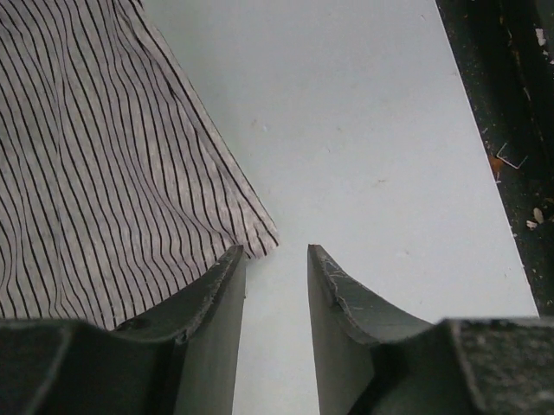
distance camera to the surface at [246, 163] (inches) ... 7.8
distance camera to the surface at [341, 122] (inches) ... 7.3
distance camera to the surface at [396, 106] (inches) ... 7.1
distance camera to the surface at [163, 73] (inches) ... 7.5
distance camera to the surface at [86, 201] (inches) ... 8.3
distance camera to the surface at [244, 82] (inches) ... 7.6
